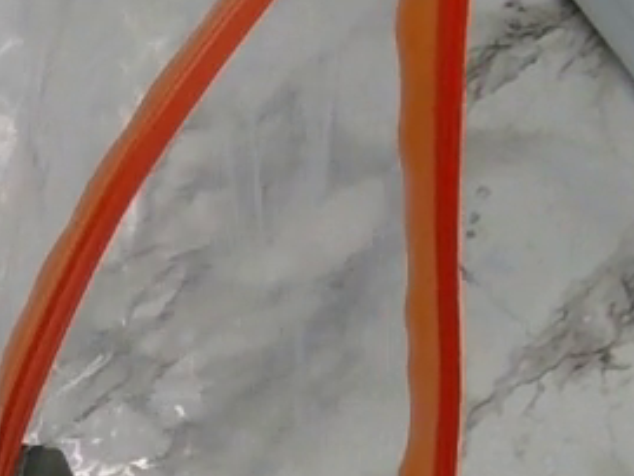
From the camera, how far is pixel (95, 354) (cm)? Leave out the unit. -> 37.3
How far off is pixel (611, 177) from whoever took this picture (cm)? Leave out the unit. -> 48.6
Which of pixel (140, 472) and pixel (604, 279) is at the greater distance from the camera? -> pixel (604, 279)
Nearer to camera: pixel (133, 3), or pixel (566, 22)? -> pixel (133, 3)
